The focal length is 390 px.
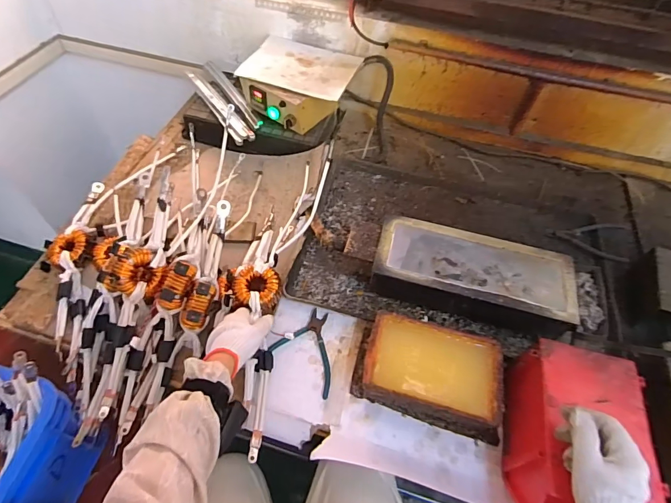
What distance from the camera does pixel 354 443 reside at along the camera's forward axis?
22.56 inches

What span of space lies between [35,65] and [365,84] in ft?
3.14

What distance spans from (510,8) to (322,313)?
2.440ft

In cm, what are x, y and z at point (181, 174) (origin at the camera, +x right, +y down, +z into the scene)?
(-38.2, -18.9, 96.1)

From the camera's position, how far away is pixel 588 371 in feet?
1.82

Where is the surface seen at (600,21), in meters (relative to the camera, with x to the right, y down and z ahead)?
(0.547, -0.476, 0.821)

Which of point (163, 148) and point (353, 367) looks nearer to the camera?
point (353, 367)

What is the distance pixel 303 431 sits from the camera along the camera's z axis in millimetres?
600

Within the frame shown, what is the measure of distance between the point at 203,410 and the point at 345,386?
0.26 metres

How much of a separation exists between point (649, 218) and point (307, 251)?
2.664 feet

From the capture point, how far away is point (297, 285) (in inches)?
29.02

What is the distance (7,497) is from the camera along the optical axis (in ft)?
1.55

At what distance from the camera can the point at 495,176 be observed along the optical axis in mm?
978

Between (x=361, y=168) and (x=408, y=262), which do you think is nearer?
(x=408, y=262)

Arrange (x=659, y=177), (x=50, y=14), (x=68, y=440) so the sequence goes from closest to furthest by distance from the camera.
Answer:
1. (x=68, y=440)
2. (x=659, y=177)
3. (x=50, y=14)

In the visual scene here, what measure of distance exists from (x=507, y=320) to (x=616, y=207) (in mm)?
515

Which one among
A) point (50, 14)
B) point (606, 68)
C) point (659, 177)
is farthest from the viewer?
point (50, 14)

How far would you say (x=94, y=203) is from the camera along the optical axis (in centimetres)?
83.1

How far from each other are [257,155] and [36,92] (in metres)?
0.74

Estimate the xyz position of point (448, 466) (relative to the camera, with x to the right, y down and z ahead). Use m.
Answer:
(0.165, 0.315, 0.577)

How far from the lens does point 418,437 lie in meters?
0.60

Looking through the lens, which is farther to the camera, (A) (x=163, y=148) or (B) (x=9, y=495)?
(A) (x=163, y=148)

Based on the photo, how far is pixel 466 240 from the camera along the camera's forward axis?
2.374ft
